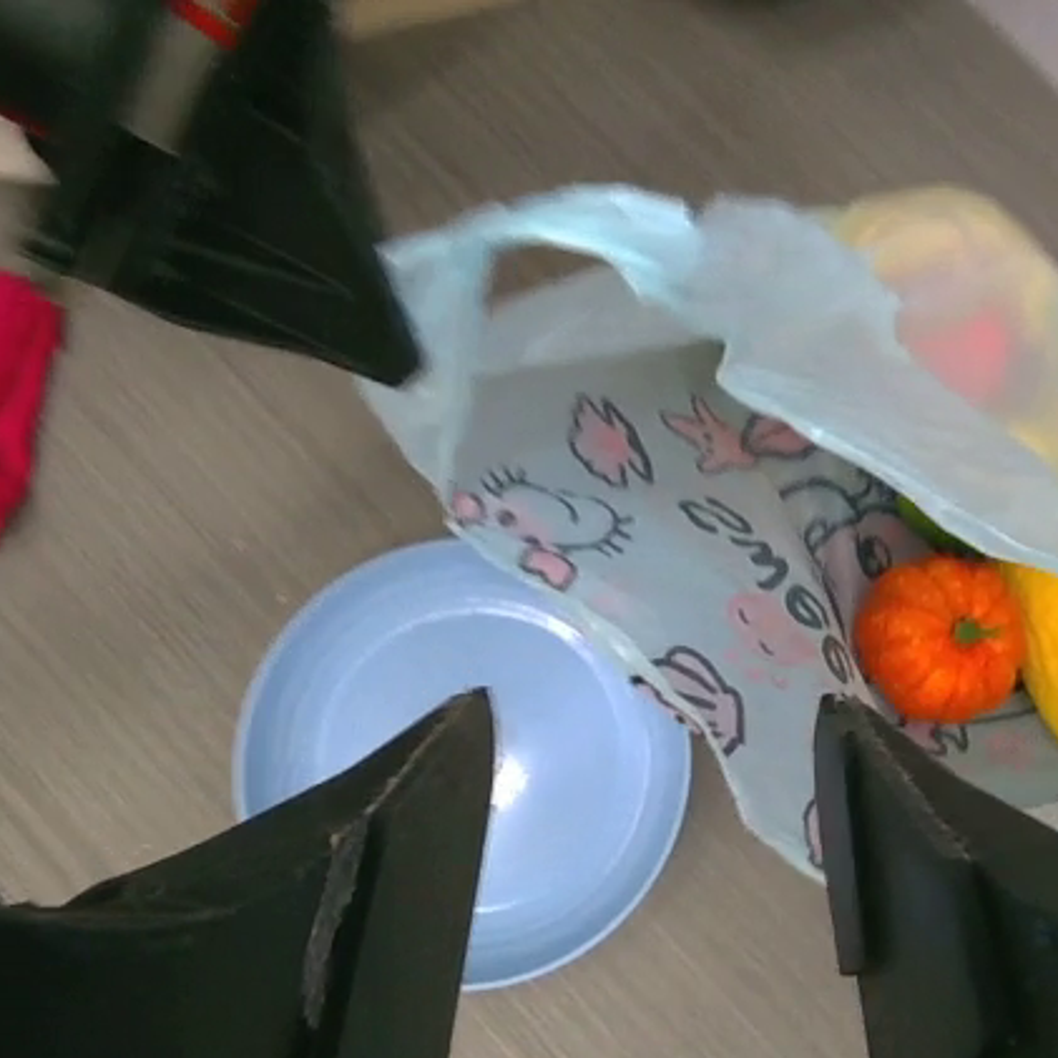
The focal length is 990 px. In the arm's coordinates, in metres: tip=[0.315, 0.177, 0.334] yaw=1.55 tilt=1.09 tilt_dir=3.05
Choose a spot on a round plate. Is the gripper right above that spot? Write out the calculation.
Round plate: at (425, 627)
Where the gripper would land: (583, 783)
Error right in the image ~ -0.074 m
Error up in the image ~ 0.070 m
Image right, in the arm's axes = (cos(yaw), sin(yaw)) = (cos(1.55), sin(1.55)) = (0.021, 1.000)
Image up, in the arm's axes = (-sin(yaw), cos(yaw)) = (-1.000, 0.021)
Move = error right * image right + error up * image up = -0.074 * (0.021, 1.000) + 0.070 * (-1.000, 0.021) = (-0.072, -0.073) m
Target = tip + move = (0.315, 0.177) + (-0.072, -0.073) = (0.243, 0.104) m
Distance to move = sqrt((-0.072)**2 + (-0.073)**2) = 0.103 m
Lined up (within 0.02 m)? 0.103 >= 0.02, so no
